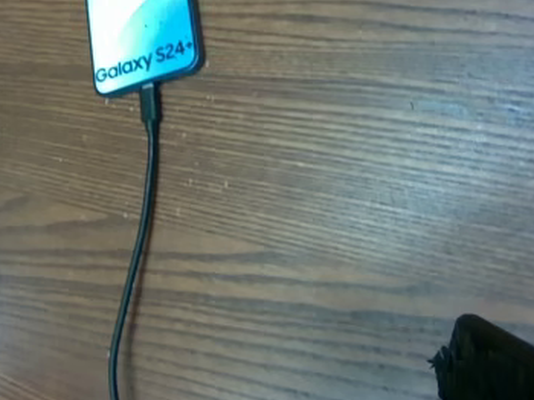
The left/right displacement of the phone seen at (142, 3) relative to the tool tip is 0.043 m to the left.
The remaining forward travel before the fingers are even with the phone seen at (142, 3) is 0.237 m.
